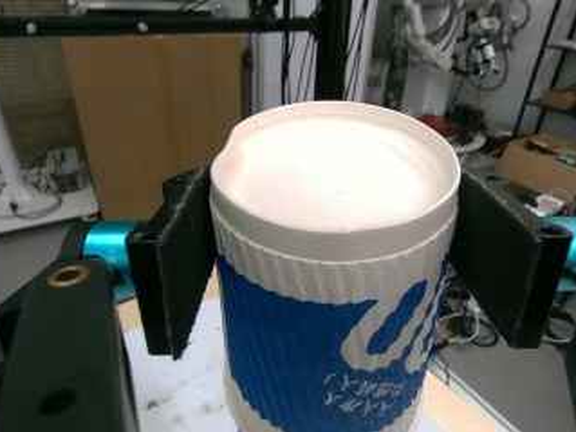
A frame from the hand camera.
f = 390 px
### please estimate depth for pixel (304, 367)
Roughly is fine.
0.1 m.

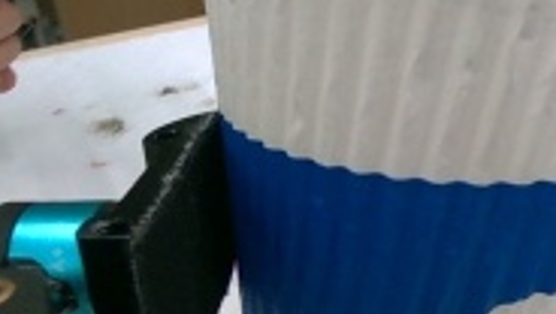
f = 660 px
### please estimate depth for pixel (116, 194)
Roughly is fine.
0.4 m.

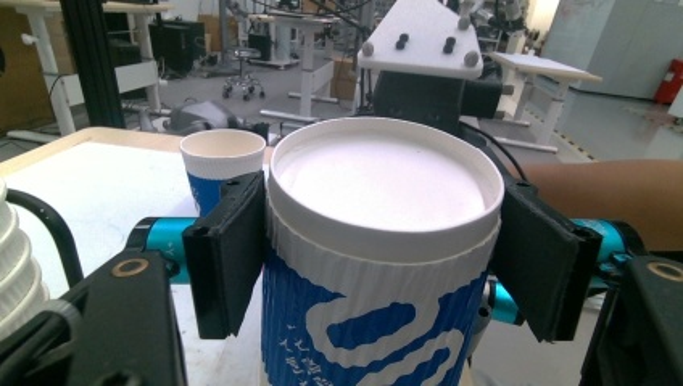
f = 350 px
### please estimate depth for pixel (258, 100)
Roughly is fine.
3.2 m.

